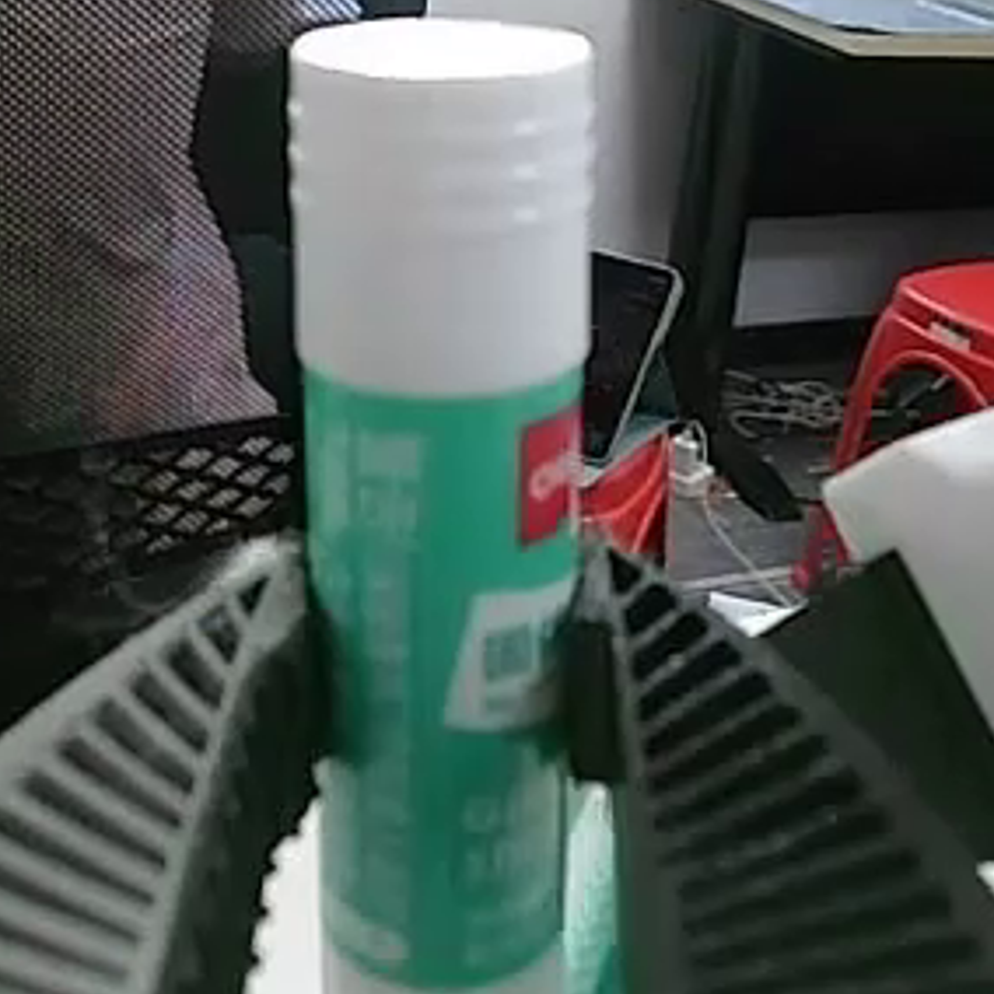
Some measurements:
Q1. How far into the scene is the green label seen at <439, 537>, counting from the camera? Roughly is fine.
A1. approximately 0.11 meters

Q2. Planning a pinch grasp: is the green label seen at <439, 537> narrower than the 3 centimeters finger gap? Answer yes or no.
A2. yes

